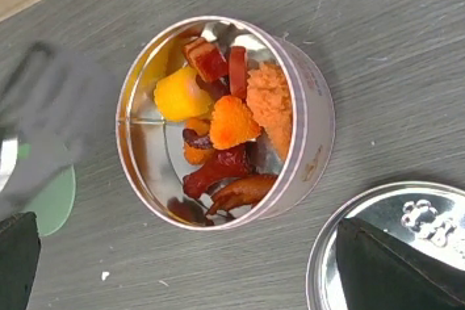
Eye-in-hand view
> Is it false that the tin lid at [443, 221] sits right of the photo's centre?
No
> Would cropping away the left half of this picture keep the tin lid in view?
Yes
